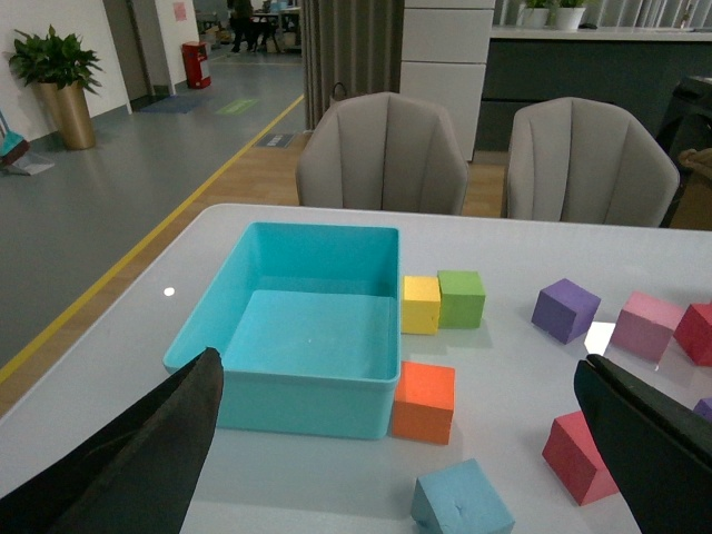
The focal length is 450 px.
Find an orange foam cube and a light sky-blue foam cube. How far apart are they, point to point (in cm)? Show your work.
Orange foam cube: pixel (425, 401), depth ≈ 45.2 cm
Light sky-blue foam cube: pixel (463, 502), depth ≈ 36.2 cm
Gap across the image ≈ 6.0 cm
Depth gap = 45.2 - 36.2 = 9.0 cm
Distance = sqrt(gap across the image^2 + depth gap^2) = sqrt(6.0^2 + 9.0^2) = 10.8 cm
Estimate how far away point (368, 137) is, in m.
1.088
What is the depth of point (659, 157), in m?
1.055
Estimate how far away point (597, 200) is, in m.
1.121
